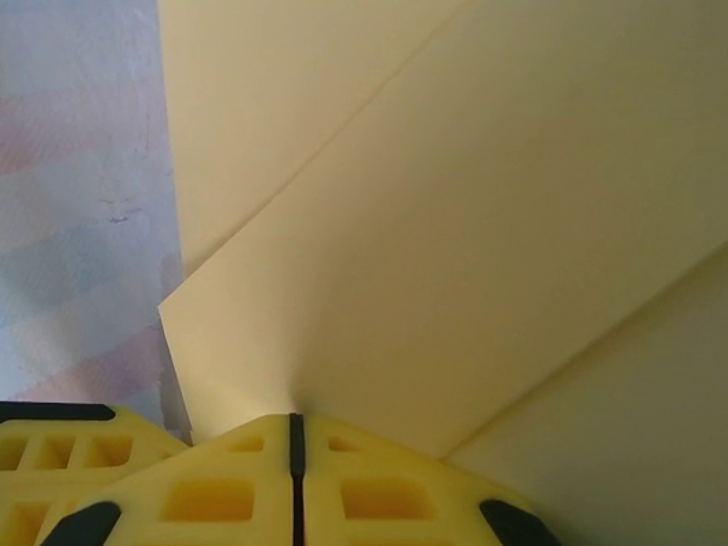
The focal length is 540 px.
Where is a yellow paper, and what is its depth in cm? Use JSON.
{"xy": [537, 175], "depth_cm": 4.9}
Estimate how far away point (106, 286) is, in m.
0.141
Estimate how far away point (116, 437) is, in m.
0.129
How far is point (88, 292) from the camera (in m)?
0.153
